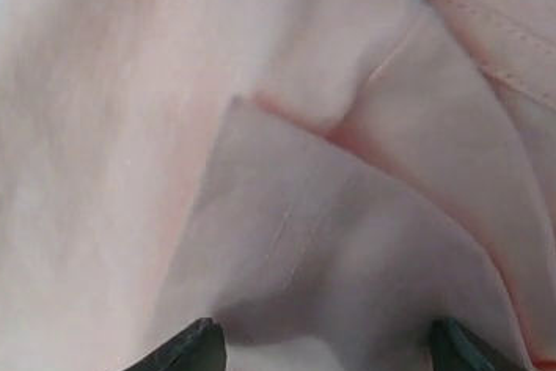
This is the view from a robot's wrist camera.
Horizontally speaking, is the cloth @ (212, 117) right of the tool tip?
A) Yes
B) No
B
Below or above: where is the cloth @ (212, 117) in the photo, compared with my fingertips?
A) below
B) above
B
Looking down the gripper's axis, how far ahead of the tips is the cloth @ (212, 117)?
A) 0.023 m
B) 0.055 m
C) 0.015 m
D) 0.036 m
D
